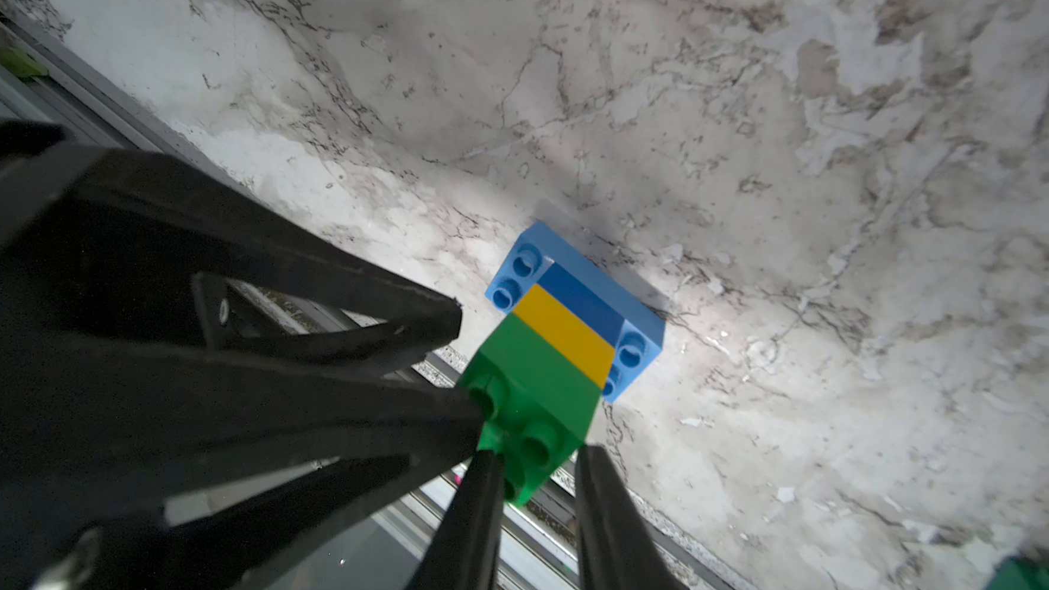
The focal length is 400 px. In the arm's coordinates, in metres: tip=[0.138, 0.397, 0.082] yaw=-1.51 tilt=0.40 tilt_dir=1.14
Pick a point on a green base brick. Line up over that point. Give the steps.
Green base brick: at (532, 391)
Where the gripper would land: (531, 474)
Gap right in the picture ≈ -0.002 m
Gap up in the picture ≈ 0.019 m
Picture right, in the arm's axes = (cos(yaw), sin(yaw)) = (cos(-1.51), sin(-1.51)) = (0.061, -0.998)
Picture up, in the arm's axes = (-sin(yaw), cos(yaw)) = (0.998, 0.061)
Move = gap right × picture right + gap up × picture up = -0.002 × (0.061, -0.998) + 0.019 × (0.998, 0.061) = (0.019, 0.003) m
Goal = tip + move = (0.138, 0.397) + (0.019, 0.003) = (0.157, 0.400) m
Length of the move = √(0.019² + 0.003²) = 0.019 m
Lined up before moving (within 0.02 m)? 0.019 < 0.02, so yes
